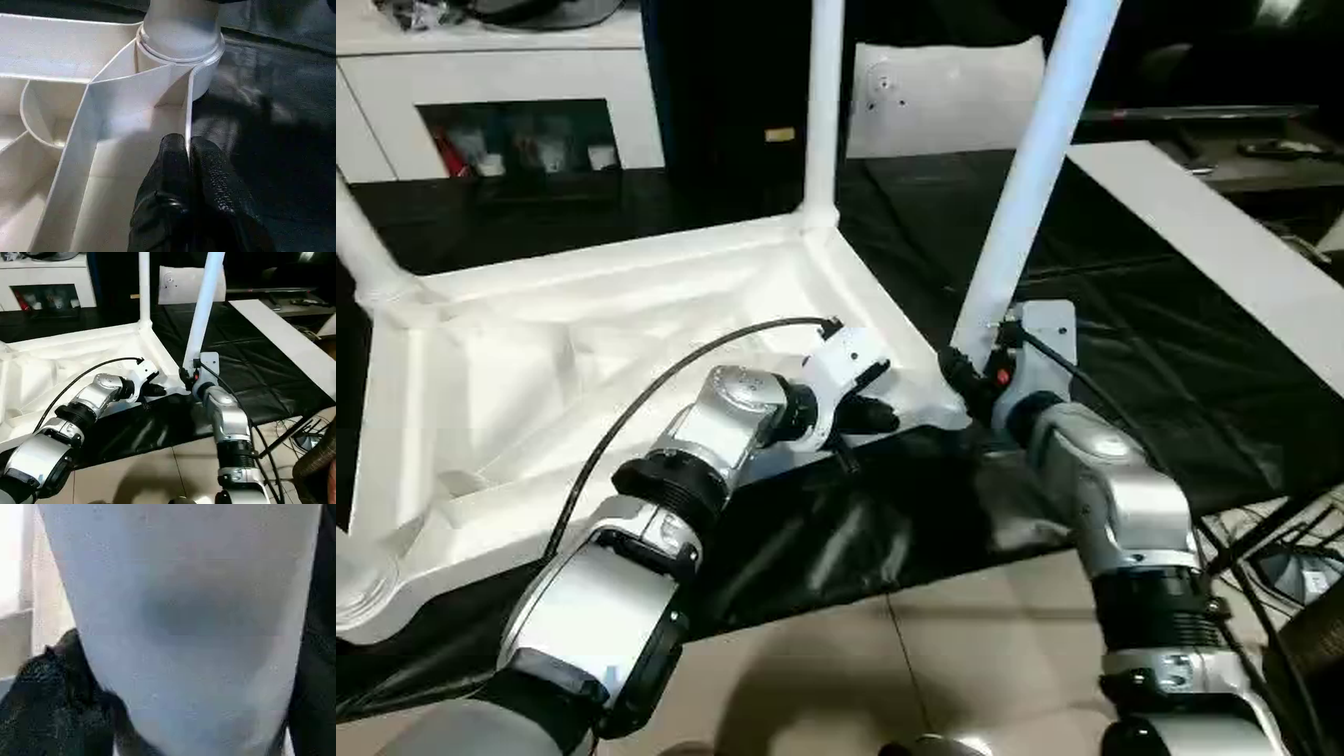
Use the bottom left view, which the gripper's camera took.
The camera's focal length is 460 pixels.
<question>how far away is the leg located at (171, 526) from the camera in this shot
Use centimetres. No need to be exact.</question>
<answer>Close to 5 cm.</answer>
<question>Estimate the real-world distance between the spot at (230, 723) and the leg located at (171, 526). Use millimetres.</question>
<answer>It comes to 39 mm.</answer>
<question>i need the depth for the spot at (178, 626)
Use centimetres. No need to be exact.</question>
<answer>It's about 6 cm away.</answer>
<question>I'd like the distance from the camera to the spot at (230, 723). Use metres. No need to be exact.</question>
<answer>It's about 0.08 m away.</answer>
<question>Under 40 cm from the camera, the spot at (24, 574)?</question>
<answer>Yes.</answer>
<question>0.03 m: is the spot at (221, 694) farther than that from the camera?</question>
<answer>Yes.</answer>
